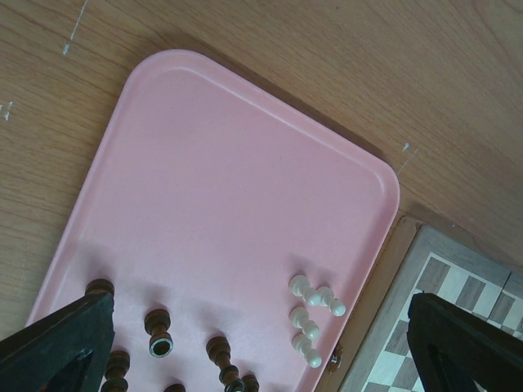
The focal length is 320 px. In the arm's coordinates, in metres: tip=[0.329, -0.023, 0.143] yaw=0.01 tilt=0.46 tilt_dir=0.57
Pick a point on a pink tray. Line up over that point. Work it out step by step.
Pink tray: at (218, 193)
Going straight down, the gripper lands at: (186, 215)
Error right in the picture ≈ 0.022 m
Error up in the picture ≈ 0.013 m
Picture right, in the arm's axes = (cos(yaw), sin(yaw)) = (cos(0.01), sin(0.01)) = (1.000, 0.010)
Picture up, in the arm's axes = (-sin(yaw), cos(yaw)) = (-0.010, 1.000)
Move = error right × picture right + error up × picture up = 0.022 × (1.000, 0.010) + 0.013 × (-0.010, 1.000) = (0.022, 0.013) m
Target = tip + move = (0.329, -0.023) + (0.022, 0.013) = (0.351, -0.010) m
Length of the move = √(0.022² + 0.013²) = 0.026 m
Lined up already (within 0.02 m)? 0.026 ≥ 0.02, so no
